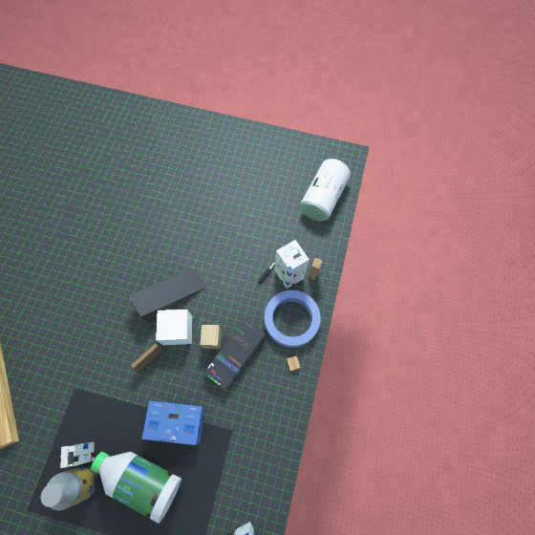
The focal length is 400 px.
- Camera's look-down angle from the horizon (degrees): 70°
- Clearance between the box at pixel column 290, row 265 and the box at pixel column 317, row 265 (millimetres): 9 millimetres
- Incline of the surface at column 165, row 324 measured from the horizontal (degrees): 0°
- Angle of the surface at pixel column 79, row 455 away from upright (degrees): 0°
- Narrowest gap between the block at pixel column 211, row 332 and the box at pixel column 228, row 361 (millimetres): 7 millimetres
